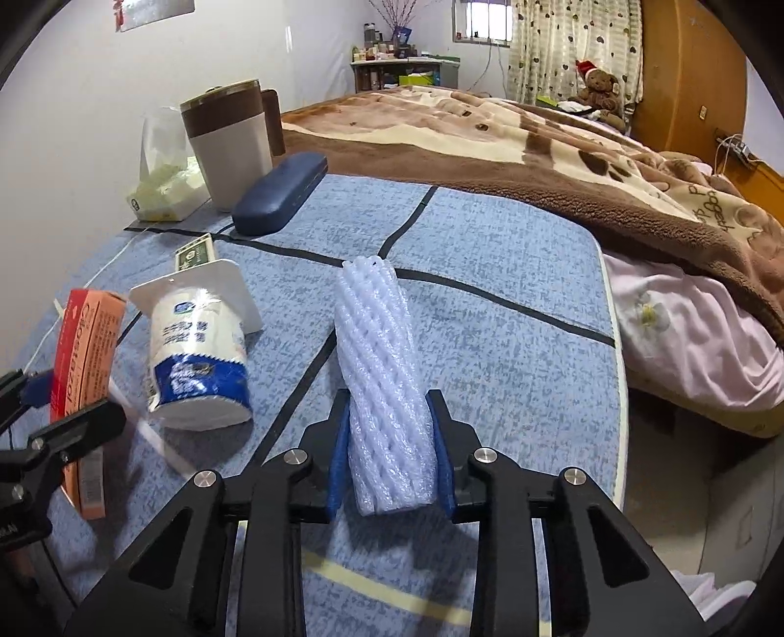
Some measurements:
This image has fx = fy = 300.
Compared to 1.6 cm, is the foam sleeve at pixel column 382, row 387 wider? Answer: yes
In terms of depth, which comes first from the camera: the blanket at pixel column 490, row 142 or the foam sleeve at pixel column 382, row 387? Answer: The foam sleeve is closest.
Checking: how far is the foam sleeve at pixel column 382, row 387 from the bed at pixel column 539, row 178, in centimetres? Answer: About 44 cm apart.
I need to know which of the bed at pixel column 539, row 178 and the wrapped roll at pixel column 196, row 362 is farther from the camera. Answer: I'd go with the bed.
